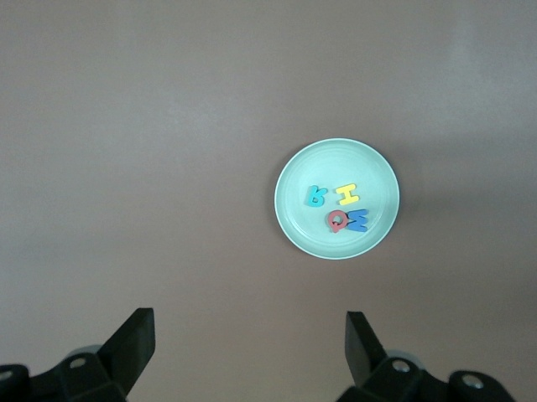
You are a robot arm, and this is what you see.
Measure how far the green plate at (289, 218) is from the gripper's fingertips. Use cm. Roughly is fine. Tell me briefly.
Answer: Around 40 cm to the green plate at (289, 218).
